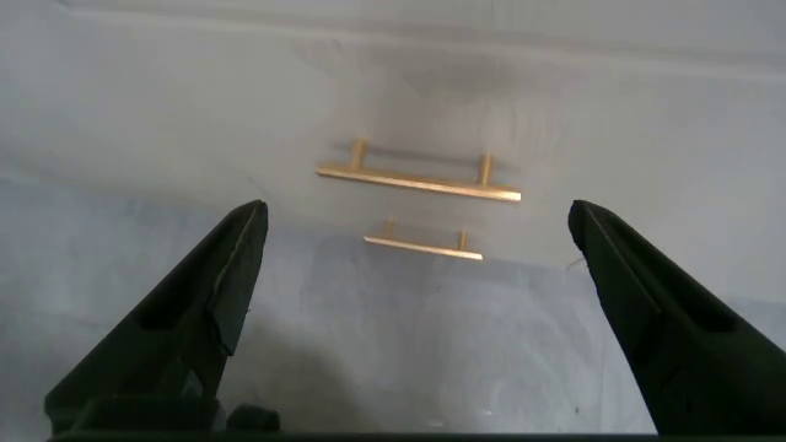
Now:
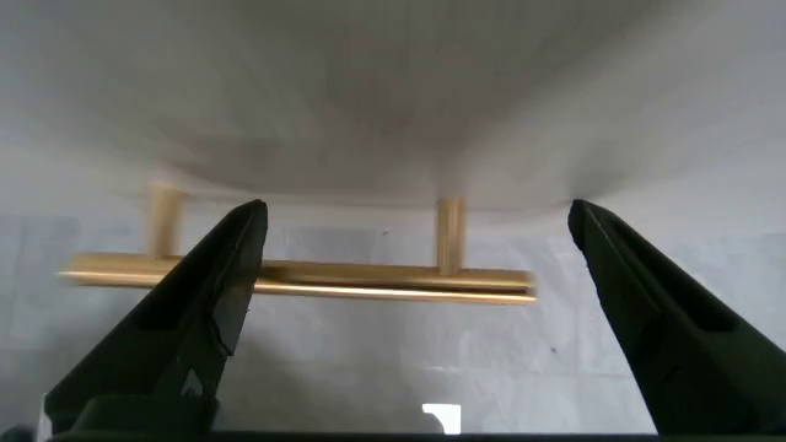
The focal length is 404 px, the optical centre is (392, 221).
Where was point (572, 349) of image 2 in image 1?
[594, 412]
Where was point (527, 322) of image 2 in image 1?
[554, 380]
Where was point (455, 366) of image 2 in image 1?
[485, 409]
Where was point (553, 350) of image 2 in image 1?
[577, 410]
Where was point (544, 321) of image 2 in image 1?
[569, 382]
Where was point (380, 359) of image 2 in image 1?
[422, 391]
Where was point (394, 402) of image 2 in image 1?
[430, 432]
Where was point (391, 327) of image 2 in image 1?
[435, 364]
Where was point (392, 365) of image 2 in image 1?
[432, 398]
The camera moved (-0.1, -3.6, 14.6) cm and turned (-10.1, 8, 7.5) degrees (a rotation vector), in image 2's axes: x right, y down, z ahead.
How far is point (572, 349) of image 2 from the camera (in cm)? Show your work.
Same point in image 1: (594, 412)
Lens distortion: small
With the camera's turn undone = (594, 412) rotated by (10.1, -8, -7.5) degrees = (535, 302)
Disparity in y = 302 - 349 = -47 px
Pixels from centre = 302 - 221 = 81 px
Depth = (focal length × move down - pixels from centre × move ahead) / disparity = (404 × (-3.6) - 81 × 14.6) / (-47) = (-1454.4 - 1182.6) / (-47) = -2637 / (-47) = 56.1 cm
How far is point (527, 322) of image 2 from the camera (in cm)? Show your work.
Same point in image 1: (554, 380)
Lens distortion: small
With the camera's turn undone = (554, 380) rotated by (10.1, -8, -7.5) degrees = (499, 281)
Disparity in y = 281 - 322 = -41 px
Pixels from centre = 281 - 221 = 60 px
Depth = (focal length × move down - pixels from centre × move ahead) / disparity = (404 × (-3.6) - 60 × 14.6) / (-41) = (-1454.4 - 876) / (-41) = -2330.4 / (-41) = 56.8 cm
